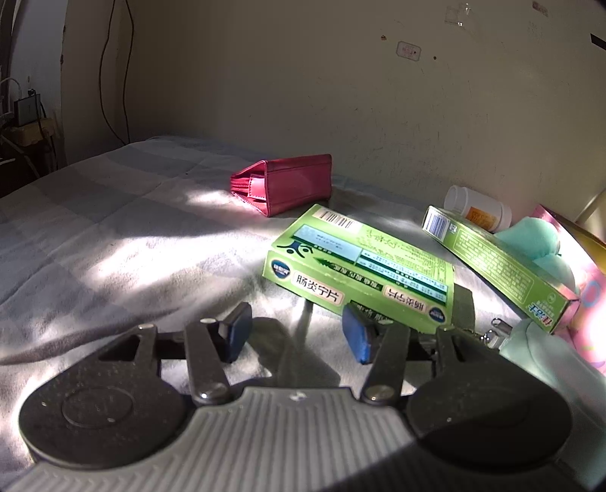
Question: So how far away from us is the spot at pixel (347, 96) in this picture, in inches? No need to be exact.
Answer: Approx. 15 inches.

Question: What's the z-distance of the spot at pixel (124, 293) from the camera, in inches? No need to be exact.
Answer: Approx. 6 inches.

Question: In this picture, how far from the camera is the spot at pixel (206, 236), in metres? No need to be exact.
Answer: Approx. 0.23 metres.

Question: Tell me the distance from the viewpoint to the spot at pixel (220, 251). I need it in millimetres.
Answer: Approx. 212 millimetres.

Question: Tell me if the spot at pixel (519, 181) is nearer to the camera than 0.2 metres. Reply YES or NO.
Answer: NO.

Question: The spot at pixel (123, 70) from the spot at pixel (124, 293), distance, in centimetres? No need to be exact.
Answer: Approx. 54 centimetres.

